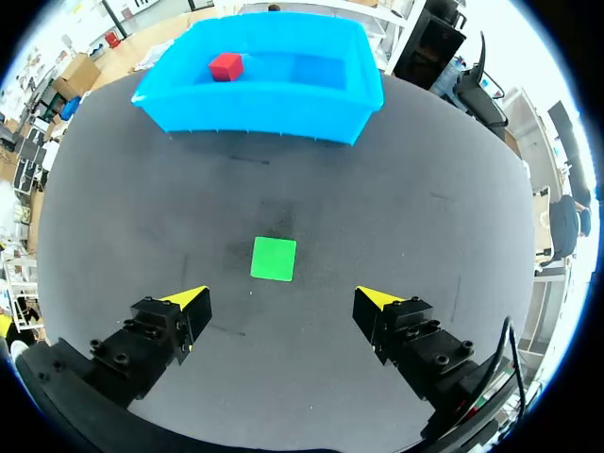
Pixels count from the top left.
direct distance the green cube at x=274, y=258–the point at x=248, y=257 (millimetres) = 37
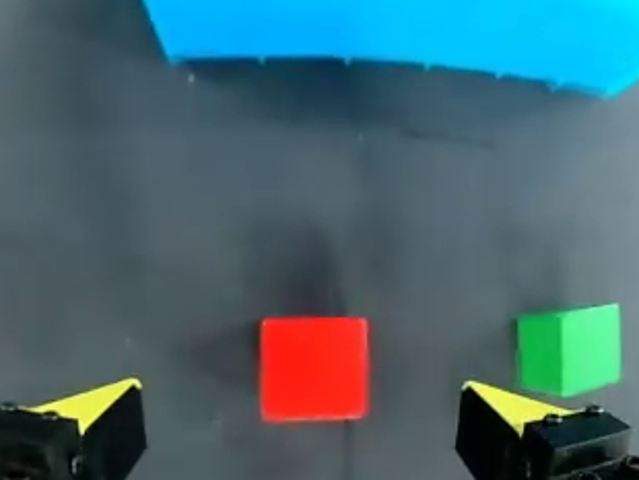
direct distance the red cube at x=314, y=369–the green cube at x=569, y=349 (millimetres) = 87
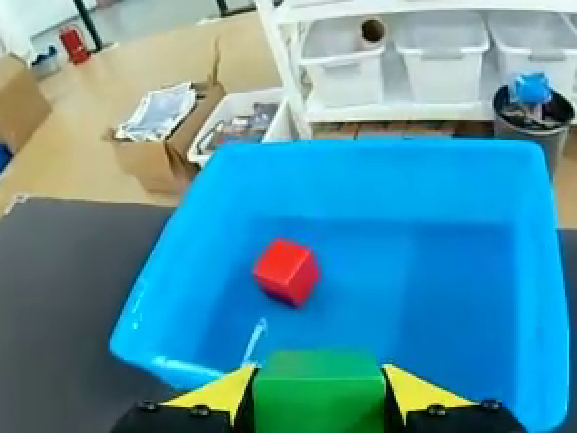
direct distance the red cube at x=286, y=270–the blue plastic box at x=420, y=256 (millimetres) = 89
